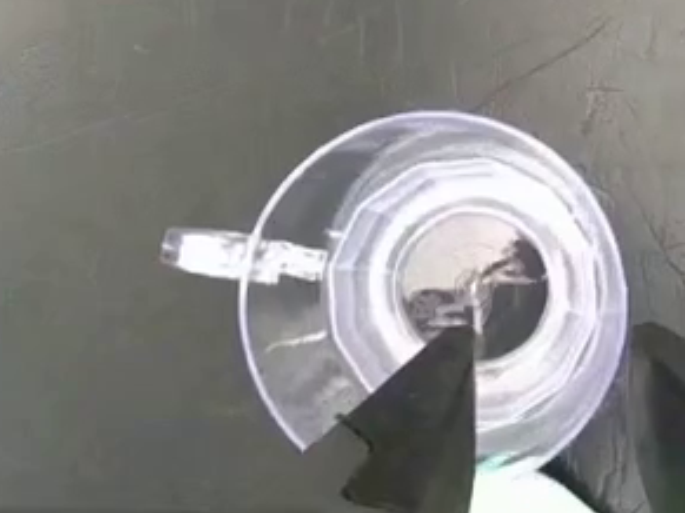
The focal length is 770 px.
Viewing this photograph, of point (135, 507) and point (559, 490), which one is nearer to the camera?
point (559, 490)

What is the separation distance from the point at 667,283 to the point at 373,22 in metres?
0.12

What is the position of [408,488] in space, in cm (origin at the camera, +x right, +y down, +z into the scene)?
(0.6, 1.9, 6.3)

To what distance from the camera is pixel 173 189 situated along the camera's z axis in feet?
0.82

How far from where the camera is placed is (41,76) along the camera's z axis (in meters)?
0.26

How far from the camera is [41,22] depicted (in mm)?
263

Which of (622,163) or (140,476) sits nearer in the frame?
(622,163)

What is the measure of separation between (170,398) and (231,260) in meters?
0.05

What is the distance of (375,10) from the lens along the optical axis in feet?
0.76

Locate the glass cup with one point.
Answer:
(436, 278)

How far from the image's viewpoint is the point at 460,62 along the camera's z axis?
8.77 inches

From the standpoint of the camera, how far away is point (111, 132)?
0.26 meters

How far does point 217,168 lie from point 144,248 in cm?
3.4

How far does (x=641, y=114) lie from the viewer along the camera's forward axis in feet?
0.68

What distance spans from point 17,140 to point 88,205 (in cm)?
3.3

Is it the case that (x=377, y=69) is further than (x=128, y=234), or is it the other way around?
(x=128, y=234)

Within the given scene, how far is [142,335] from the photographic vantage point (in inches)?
9.93

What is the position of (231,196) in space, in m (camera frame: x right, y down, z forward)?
(-0.033, -0.019, 0.244)
